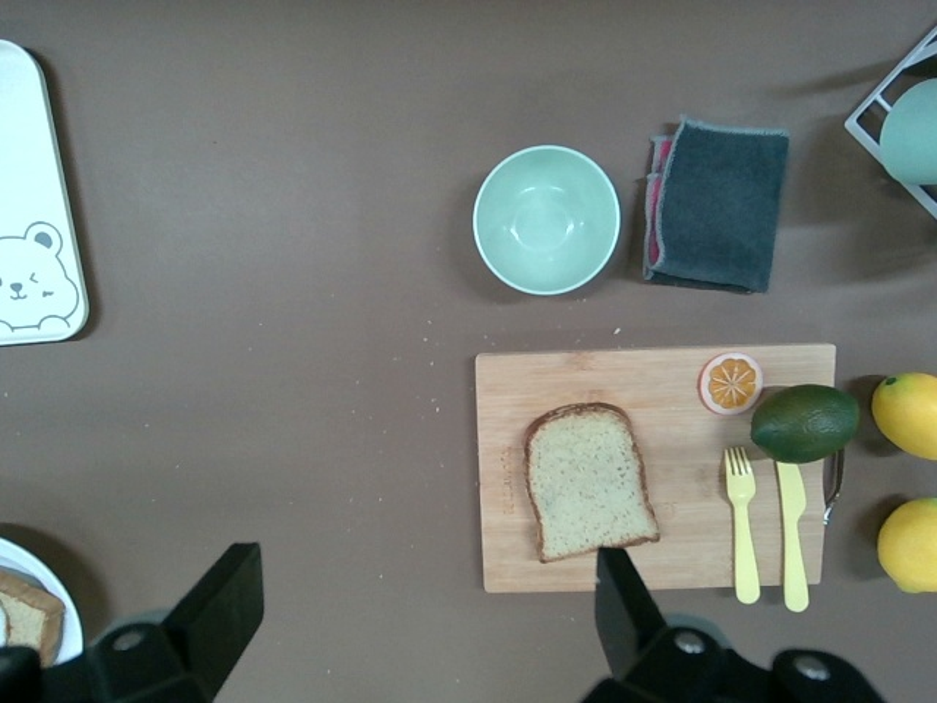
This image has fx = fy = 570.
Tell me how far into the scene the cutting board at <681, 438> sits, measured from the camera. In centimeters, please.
About 52.4 cm.
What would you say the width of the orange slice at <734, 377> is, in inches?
Around 2.2 in, I'd say.
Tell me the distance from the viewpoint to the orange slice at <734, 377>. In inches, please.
Somewhere near 20.0 in.
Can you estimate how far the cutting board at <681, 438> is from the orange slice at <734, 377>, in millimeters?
It's about 73 mm.
